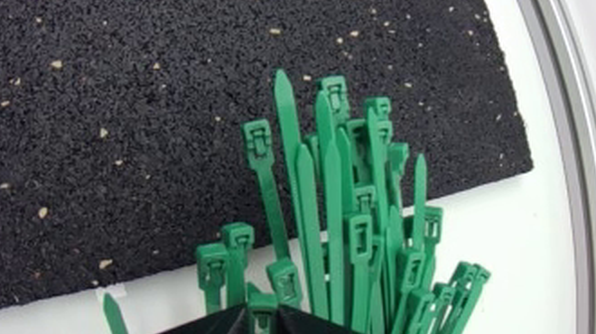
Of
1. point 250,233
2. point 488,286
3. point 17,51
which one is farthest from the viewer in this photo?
point 488,286

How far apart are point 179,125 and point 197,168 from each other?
0.023m

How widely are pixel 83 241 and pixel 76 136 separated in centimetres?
4.8

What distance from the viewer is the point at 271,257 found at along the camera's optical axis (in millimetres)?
204

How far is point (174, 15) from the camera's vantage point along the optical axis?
7.72 inches

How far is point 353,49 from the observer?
236 mm

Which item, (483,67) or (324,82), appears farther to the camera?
(483,67)

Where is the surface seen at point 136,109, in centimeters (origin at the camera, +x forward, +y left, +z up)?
(18.2, 7.6, 2.8)

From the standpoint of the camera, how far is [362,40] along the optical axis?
239mm

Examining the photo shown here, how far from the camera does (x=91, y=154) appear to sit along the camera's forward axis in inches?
6.73

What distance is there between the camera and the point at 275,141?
20.7 centimetres

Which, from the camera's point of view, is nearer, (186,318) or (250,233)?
(250,233)

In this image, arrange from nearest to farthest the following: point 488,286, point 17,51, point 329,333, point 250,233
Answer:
1. point 329,333
2. point 250,233
3. point 17,51
4. point 488,286

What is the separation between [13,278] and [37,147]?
0.062 meters

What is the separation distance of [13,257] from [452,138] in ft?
0.854

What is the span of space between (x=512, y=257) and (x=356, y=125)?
23.4 centimetres

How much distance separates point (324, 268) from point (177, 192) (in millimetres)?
92

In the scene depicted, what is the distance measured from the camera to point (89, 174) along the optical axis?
0.556ft

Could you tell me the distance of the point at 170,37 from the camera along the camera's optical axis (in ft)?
0.635

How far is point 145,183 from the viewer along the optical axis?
179 millimetres

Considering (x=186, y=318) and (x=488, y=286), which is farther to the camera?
(x=488, y=286)

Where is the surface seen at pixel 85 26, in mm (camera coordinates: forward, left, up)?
(177, 104, 73)

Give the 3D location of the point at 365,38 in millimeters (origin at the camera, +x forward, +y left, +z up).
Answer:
(241, -42, 79)
